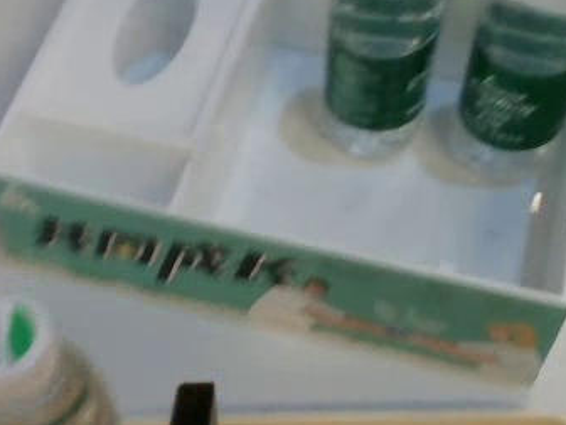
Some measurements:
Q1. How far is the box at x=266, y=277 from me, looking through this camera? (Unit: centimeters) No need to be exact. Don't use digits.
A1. Fifty-two centimetres

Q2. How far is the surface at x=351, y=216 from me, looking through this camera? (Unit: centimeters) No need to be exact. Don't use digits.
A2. Fifty-nine centimetres

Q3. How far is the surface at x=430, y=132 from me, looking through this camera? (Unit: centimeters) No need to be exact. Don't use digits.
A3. Sixty-three centimetres

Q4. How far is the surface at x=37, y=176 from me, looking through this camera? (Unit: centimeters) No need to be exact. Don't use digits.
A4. Fifty-seven centimetres

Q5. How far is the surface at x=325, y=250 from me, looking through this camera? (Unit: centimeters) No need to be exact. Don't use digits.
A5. Forty-nine centimetres

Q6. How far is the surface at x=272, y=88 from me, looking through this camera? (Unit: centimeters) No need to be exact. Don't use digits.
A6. Sixty-five centimetres

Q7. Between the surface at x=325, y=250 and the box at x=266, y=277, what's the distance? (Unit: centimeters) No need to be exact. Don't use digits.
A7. Five centimetres

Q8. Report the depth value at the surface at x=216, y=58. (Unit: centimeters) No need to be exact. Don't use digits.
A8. Fifty-six centimetres

